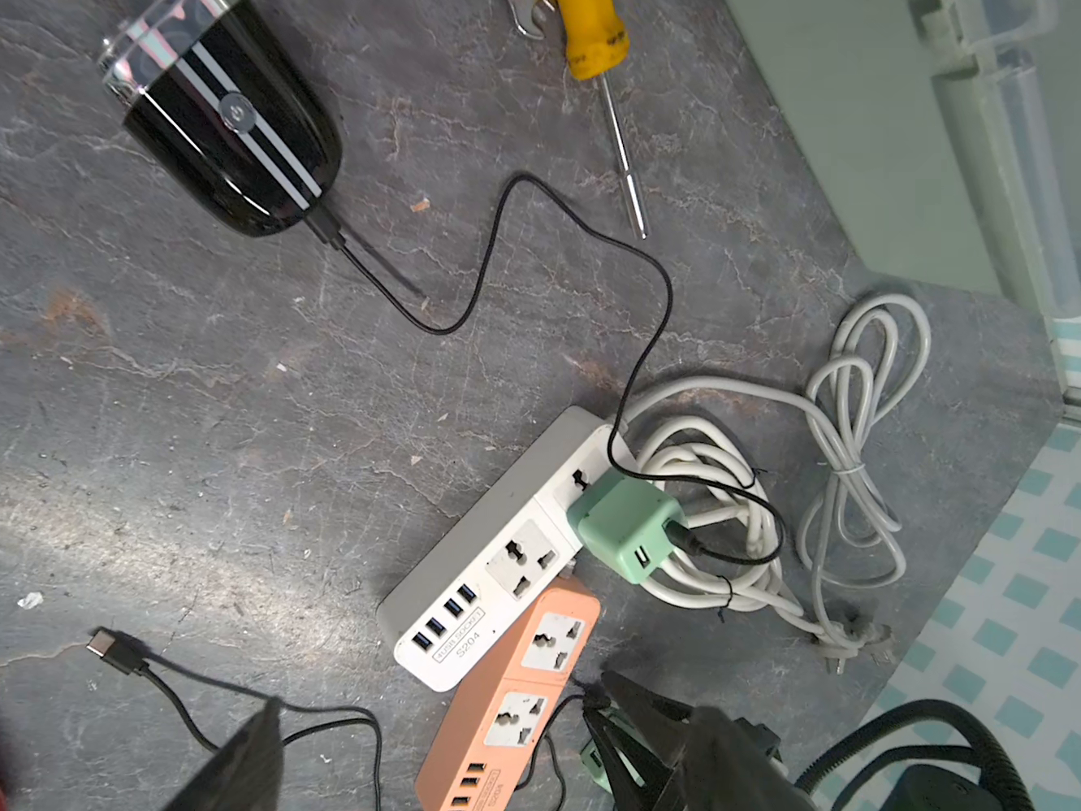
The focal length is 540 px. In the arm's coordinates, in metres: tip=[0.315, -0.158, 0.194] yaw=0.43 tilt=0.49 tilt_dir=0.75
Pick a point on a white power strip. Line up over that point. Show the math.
White power strip: pixel (487, 578)
Spot straight below the gripper: (301, 446)
Offset right in the picture ≈ 0.080 m
Offset up in the picture ≈ -0.071 m
Picture right, in the arm's axes = (cos(yaw), sin(yaw)) = (cos(0.43), sin(0.43)) = (0.909, 0.417)
Picture up, in the arm's axes = (-sin(yaw), cos(yaw)) = (-0.417, 0.909)
Move = offset right × picture right + offset up × picture up = 0.080 × (0.909, 0.417) + (-0.071) × (-0.417, 0.909) = (0.102, -0.031) m
Target = tip + move = (0.315, -0.158) + (0.102, -0.031) = (0.417, -0.189) m
Distance to move = √(0.102² + (-0.031)²) = 0.107 m
Lined up before the move (within 0.02 m)? 0.107 ≥ 0.02, so no
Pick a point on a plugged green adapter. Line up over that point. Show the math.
Plugged green adapter: pixel (622, 523)
Spot straight below the gripper: (301, 446)
Offset right in the picture ≈ 0.133 m
Offset up in the picture ≈ -0.038 m
Picture right, in the arm's axes = (cos(yaw), sin(yaw)) = (cos(0.43), sin(0.43)) = (0.909, 0.417)
Picture up, in the arm's axes = (-sin(yaw), cos(yaw)) = (-0.417, 0.909)
Move = offset right × picture right + offset up × picture up = 0.133 × (0.909, 0.417) + (-0.038) × (-0.417, 0.909) = (0.137, 0.021) m
Target = tip + move = (0.315, -0.158) + (0.137, 0.021) = (0.452, -0.137) m
Distance to move = √(0.137² + 0.021²) = 0.139 m
Lined up before the move (within 0.02 m)? 0.139 ≥ 0.02, so no
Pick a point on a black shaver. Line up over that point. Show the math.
Black shaver: pixel (226, 114)
Spot straight below the gripper: (301, 446)
Offset right in the picture ≈ -0.017 m
Offset up in the picture ≈ 0.118 m
Picture right, in the arm's axes = (cos(yaw), sin(yaw)) = (cos(0.43), sin(0.43)) = (0.909, 0.417)
Picture up, in the arm's axes = (-sin(yaw), cos(yaw)) = (-0.417, 0.909)
Move = offset right × picture right + offset up × picture up = -0.017 × (0.909, 0.417) + 0.118 × (-0.417, 0.909) = (-0.065, 0.100) m
Target = tip + move = (0.315, -0.158) + (-0.065, 0.100) = (0.250, -0.058) m
Distance to move = √((-0.065)² + 0.100²) = 0.119 m
Lined up before the move (within 0.02 m)? 0.119 ≥ 0.02, so no
